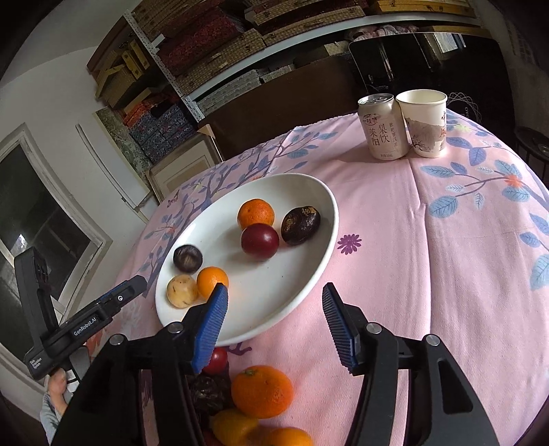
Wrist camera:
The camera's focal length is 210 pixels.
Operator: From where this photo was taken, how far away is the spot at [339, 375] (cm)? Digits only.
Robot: 12.6
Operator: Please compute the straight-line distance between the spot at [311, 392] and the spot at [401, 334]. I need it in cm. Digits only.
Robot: 8.0
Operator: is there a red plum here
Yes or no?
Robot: Yes.
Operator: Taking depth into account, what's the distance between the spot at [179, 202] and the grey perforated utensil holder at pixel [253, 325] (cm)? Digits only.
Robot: No grey perforated utensil holder visible.
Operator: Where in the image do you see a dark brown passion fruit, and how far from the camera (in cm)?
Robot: [187, 257], 25.9 centimeters
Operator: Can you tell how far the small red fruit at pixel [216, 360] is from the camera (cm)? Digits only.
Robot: 16.1
